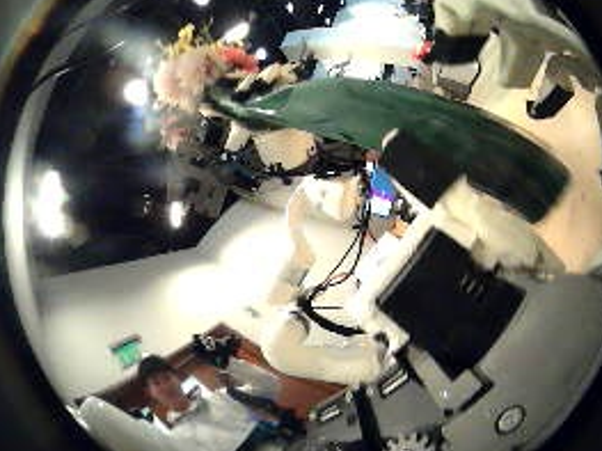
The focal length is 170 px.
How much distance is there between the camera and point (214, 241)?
2754 mm

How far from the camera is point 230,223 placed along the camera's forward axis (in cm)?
302.1

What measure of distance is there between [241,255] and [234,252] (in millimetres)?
131

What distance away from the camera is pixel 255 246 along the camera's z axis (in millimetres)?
2643

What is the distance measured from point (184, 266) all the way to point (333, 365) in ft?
8.180

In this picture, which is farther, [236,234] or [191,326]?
[236,234]

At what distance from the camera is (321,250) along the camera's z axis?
2.564 metres

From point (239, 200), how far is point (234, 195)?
15.1 cm

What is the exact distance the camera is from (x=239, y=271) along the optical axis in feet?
7.704

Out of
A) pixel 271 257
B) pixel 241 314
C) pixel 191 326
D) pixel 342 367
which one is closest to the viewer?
pixel 342 367

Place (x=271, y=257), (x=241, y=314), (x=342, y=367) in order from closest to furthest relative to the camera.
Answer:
(x=342, y=367) < (x=241, y=314) < (x=271, y=257)

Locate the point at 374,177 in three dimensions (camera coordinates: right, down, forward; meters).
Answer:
(0.822, -0.542, 1.798)

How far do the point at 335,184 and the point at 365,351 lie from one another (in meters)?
0.405

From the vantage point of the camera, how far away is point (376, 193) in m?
1.865

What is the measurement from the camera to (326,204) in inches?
16.02

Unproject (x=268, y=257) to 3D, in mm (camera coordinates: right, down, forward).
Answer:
(-466, 464, 2485)

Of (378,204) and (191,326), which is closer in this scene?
(191,326)

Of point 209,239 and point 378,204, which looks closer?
point 378,204

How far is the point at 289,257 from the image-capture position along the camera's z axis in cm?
37.9

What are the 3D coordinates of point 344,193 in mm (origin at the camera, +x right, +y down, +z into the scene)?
(96, -71, 373)

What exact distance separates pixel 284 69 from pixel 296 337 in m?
0.471

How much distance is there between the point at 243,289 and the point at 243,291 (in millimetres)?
43

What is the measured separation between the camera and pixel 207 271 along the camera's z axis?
2.220 m
